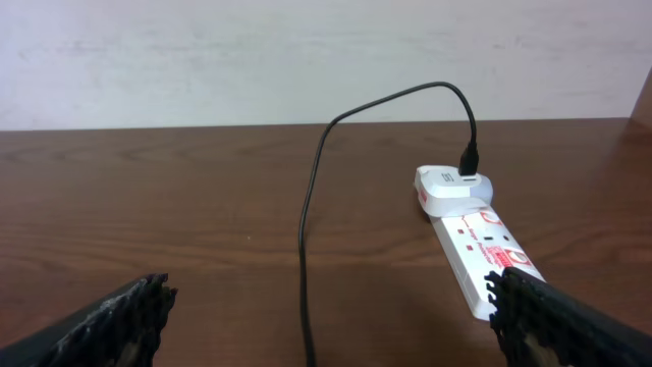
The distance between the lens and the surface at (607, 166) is 436 millimetres.
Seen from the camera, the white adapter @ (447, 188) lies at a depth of 318 millimetres.
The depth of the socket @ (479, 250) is 288 millimetres.
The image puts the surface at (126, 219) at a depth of 390 millimetres.
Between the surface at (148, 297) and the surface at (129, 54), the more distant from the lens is the surface at (129, 54).
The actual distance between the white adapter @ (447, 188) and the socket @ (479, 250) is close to 64 millimetres.
